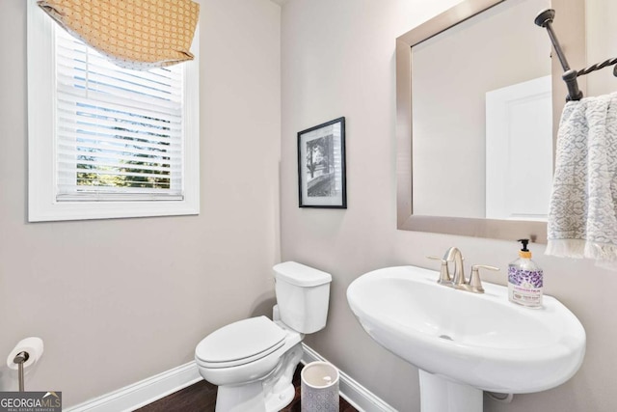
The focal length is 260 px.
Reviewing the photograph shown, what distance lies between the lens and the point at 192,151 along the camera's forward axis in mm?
1615

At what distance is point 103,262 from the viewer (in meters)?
1.38

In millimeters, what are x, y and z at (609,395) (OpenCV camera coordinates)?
(839, 526, 722)

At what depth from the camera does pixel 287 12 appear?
6.28 feet

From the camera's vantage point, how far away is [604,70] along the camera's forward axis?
724 millimetres

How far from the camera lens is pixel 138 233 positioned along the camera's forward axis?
1.47 meters

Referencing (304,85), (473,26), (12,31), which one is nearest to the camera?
(473,26)

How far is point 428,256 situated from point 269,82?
5.35 feet

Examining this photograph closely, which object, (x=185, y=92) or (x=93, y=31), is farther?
(x=185, y=92)

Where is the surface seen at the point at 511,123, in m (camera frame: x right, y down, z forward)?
(0.70, -0.29, 0.90)

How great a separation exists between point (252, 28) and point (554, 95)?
6.00 feet

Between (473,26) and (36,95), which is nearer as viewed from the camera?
(473,26)

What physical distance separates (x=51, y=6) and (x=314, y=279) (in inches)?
71.3

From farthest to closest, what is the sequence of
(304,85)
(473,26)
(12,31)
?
(304,85) > (12,31) > (473,26)

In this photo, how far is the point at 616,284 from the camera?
699 mm

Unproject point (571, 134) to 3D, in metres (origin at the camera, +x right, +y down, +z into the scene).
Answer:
(0.63, -0.17, 0.62)

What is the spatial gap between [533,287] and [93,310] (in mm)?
1893

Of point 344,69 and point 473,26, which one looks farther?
point 344,69

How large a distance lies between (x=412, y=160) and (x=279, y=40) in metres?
1.53

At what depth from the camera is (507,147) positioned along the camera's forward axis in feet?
2.98

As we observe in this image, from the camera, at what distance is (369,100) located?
4.38 ft

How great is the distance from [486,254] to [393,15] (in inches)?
44.5

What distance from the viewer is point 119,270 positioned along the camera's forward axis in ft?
4.64
